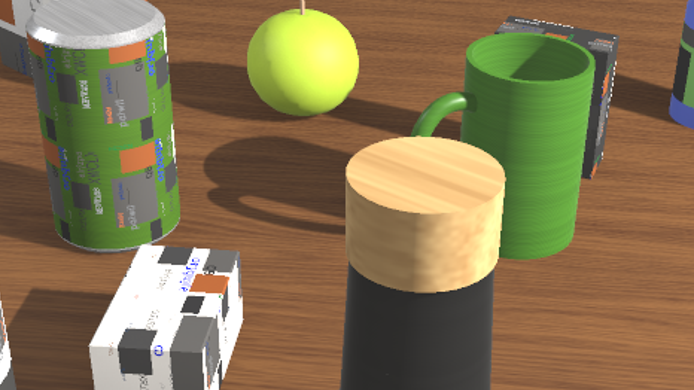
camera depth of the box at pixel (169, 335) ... 48.4 cm.
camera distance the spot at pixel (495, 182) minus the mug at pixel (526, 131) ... -36.1 cm.
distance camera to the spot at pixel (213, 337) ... 49.5 cm.
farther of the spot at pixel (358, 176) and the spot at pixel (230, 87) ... The spot at pixel (230, 87).
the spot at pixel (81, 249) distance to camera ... 61.7 cm.
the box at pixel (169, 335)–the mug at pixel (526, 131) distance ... 20.8 cm.
